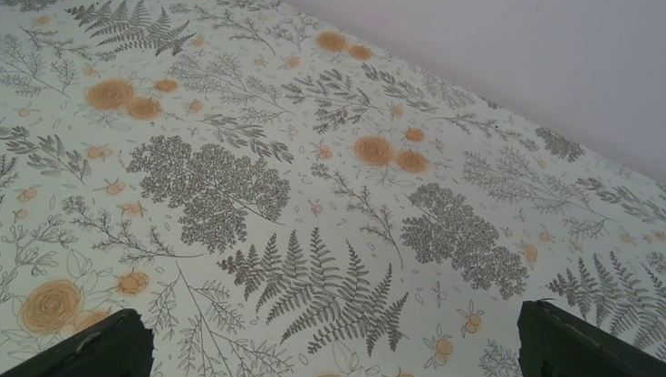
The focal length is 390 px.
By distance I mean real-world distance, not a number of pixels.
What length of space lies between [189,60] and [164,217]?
0.675 ft

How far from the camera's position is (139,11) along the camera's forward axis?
48.0 centimetres

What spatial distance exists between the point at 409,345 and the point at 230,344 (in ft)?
0.444

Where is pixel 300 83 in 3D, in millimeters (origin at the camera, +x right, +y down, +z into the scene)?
(-37, -120, 446)

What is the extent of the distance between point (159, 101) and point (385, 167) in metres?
0.244

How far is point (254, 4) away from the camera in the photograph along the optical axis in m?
0.520

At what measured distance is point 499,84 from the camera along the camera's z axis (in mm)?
467

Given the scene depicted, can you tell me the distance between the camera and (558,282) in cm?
34.9

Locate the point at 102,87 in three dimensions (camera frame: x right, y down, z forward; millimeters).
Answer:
(-241, -106, 402)

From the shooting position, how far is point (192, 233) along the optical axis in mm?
327

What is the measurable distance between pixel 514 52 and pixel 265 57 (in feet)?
0.928

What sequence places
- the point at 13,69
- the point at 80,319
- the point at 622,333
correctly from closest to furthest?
1. the point at 80,319
2. the point at 622,333
3. the point at 13,69

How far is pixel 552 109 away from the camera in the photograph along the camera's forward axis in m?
0.453

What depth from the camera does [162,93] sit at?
1.344ft

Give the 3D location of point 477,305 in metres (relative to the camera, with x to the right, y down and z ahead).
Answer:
(0.121, 0.098, 0.326)

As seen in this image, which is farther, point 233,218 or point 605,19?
point 605,19

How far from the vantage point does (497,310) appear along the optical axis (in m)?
0.327

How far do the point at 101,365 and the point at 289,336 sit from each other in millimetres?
224

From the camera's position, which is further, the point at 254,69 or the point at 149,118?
the point at 254,69

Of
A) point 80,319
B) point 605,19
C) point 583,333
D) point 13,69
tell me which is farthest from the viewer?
point 13,69

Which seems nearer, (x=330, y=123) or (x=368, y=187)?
(x=368, y=187)

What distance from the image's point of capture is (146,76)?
16.52 inches

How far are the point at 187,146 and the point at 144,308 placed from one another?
0.516ft
